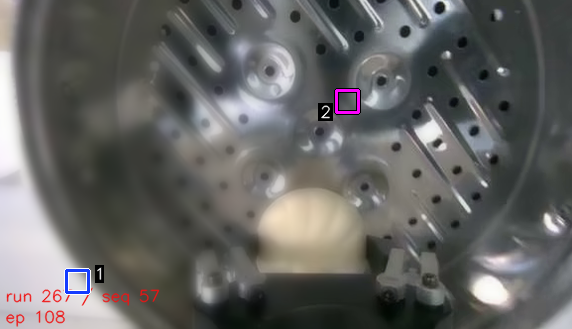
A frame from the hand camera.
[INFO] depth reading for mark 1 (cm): 46
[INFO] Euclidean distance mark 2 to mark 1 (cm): 47
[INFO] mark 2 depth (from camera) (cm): 20
